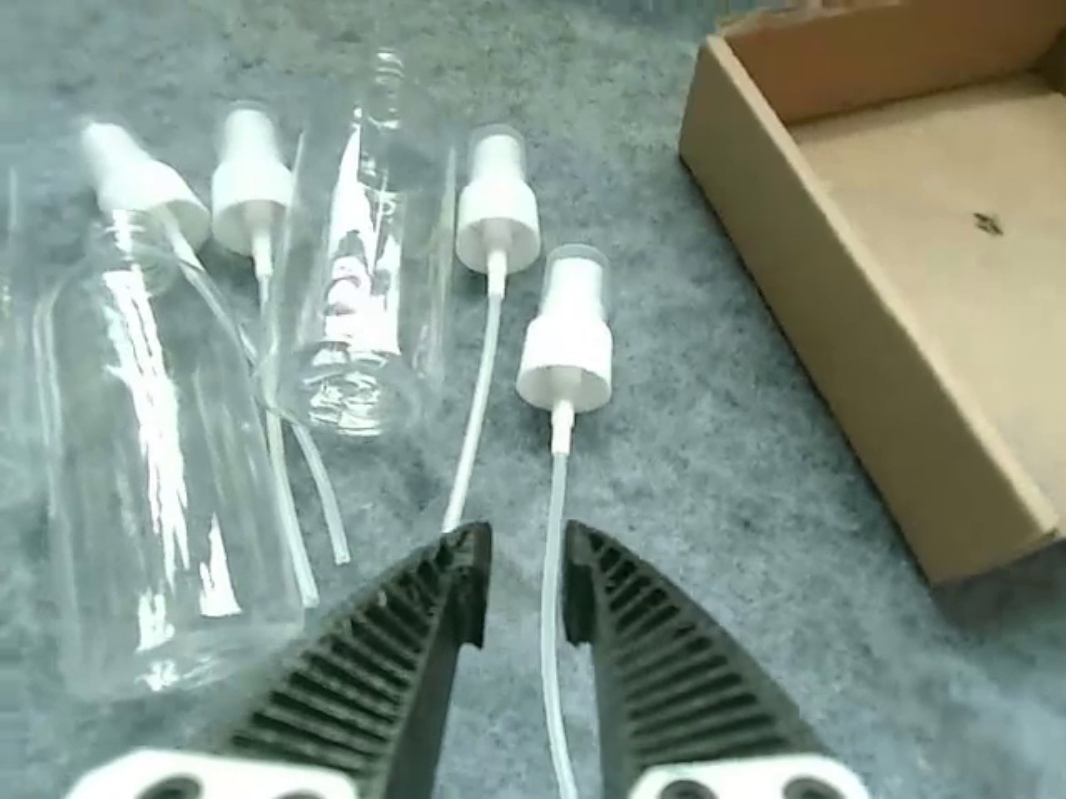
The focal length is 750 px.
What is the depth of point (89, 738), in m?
0.152
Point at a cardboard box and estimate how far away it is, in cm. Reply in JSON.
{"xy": [875, 150], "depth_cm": 23.8}
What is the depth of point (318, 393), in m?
0.185
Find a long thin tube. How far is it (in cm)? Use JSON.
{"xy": [560, 465], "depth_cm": 17.6}
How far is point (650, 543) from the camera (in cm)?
17.8
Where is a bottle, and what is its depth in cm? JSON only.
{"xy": [175, 583], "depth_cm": 16.6}
